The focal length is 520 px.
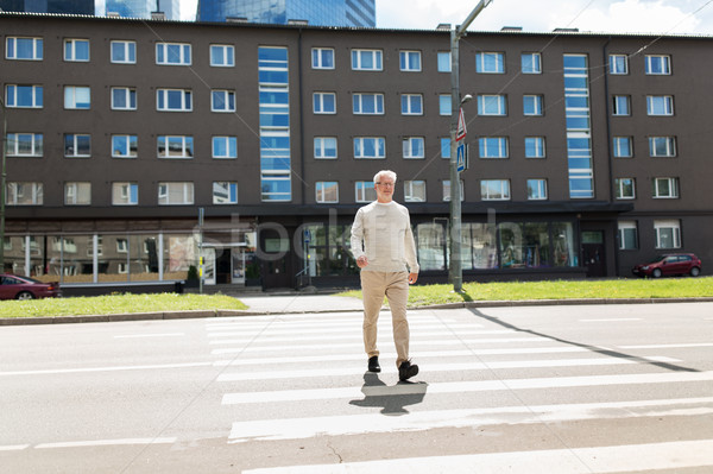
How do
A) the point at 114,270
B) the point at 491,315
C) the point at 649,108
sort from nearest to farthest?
the point at 491,315 → the point at 114,270 → the point at 649,108

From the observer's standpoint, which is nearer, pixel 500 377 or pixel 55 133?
pixel 500 377

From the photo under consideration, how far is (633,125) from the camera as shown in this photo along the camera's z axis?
33.6 meters

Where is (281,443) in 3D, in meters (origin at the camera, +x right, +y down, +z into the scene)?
(-0.51, 1.40, 3.54)

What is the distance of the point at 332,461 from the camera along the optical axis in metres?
3.24

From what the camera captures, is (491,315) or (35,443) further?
(491,315)

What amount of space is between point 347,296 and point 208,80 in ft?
62.0

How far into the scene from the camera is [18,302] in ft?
47.1

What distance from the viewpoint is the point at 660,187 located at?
1329 inches

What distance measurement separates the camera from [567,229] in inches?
1233

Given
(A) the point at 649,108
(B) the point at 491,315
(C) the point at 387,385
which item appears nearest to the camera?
(C) the point at 387,385

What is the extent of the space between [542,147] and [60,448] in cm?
3279

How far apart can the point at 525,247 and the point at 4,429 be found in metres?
29.6

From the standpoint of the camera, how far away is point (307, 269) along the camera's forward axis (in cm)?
2972

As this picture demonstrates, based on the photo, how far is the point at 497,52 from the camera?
107 feet

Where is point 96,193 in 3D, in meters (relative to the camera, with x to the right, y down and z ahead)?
(-14.20, -2.40, 28.58)

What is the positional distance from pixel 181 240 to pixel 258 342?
22.8 metres

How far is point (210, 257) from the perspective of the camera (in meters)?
29.5

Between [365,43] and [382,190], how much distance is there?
28.7 meters

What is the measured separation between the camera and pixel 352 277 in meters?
29.7

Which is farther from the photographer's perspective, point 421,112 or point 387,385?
point 421,112

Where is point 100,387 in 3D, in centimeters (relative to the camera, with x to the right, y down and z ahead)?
(-255, 150, 521)

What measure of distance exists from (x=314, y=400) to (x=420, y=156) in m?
28.0
